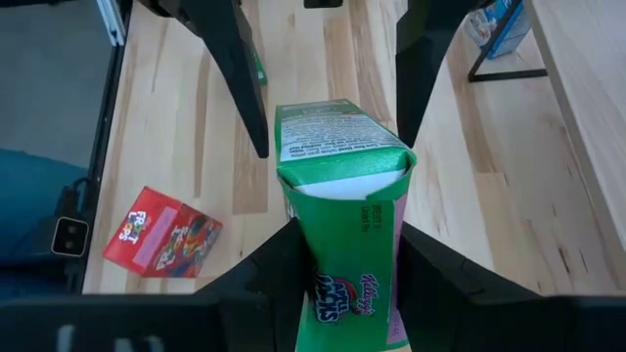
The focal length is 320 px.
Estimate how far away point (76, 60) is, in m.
1.589
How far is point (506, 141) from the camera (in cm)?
41.4
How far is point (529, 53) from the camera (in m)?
0.457
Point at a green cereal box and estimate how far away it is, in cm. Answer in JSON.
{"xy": [346, 161], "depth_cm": 8.3}
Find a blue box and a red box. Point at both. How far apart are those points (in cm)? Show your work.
Blue box: pixel (483, 19), depth ≈ 43.7 cm
Red box: pixel (161, 242), depth ≈ 28.2 cm
Offset across the image ≈ 46.7 cm
Depth offset = 43.7 − 28.2 = 15.5 cm
Total distance = √(offset across the image² + depth offset²) = √(46.7² + 15.5²) = 49.2 cm
